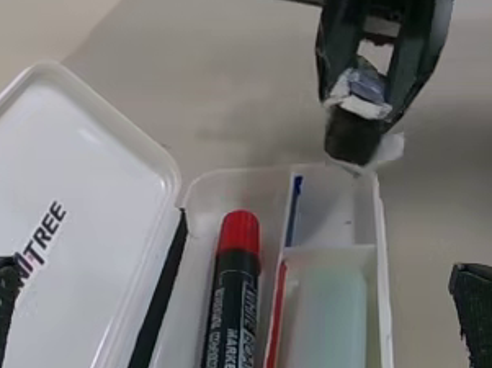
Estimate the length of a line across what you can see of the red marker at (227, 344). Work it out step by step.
Actual size ≈ 1.8 cm
Edge pixels: (205, 341), (253, 348)
Size in pixels = √((253 - 205)² + (348 - 341)²) = 49 px
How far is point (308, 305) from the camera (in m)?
0.244
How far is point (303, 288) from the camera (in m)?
0.252
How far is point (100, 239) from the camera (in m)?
0.272
